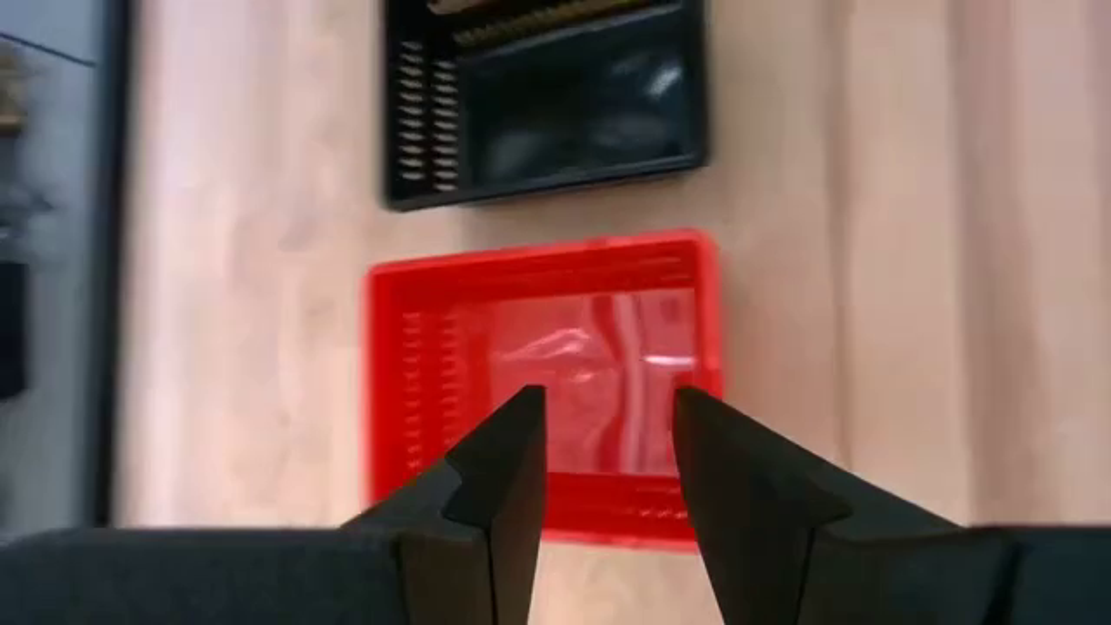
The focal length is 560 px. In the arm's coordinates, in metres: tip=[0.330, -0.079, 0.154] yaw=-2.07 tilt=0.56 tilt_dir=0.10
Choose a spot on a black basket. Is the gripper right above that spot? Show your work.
Black basket: pixel (545, 89)
Where the gripper would land: (699, 392)
Error right in the image ≈ -0.075 m
Error up in the image ≈ 0.158 m
Image right, in the arm's axes = (cos(yaw), sin(yaw)) = (cos(-2.07), sin(-2.07)) = (-0.479, -0.878)
Image up, in the arm's axes = (-sin(yaw), cos(yaw)) = (0.878, -0.479)
Move = error right * image right + error up * image up = -0.075 * (-0.479, -0.878) + 0.158 * (0.878, -0.479) = (0.175, -0.010) m
New position = tip + move = (0.330, -0.079) + (0.175, -0.010) = (0.505, -0.089) m
Length of the move = sqrt(0.175^2 + (-0.010)^2) = 0.175 m
Lined up (within 0.02 m)? 0.175 >= 0.02, so no
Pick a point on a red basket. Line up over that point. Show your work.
Red basket: pixel (584, 318)
Where the gripper would land: (699, 392)
Error right in the image ≈ -0.054 m
Error up in the image ≈ 0.036 m
Image right, in the arm's axes = (cos(yaw), sin(yaw)) = (cos(-2.07), sin(-2.07)) = (-0.479, -0.878)
Image up, in the arm's axes = (-sin(yaw), cos(yaw)) = (0.878, -0.479)
Move = error right * image right + error up * image up = -0.054 * (-0.479, -0.878) + 0.036 * (0.878, -0.479) = (0.057, 0.030) m
New position = tip + move = (0.330, -0.079) + (0.057, 0.030) = (0.387, -0.049) m
Length of the move = sqrt(0.057^2 + 0.030^2) = 0.064 m
Lined up already (within 0.02 m)? 0.064 >= 0.02, so no
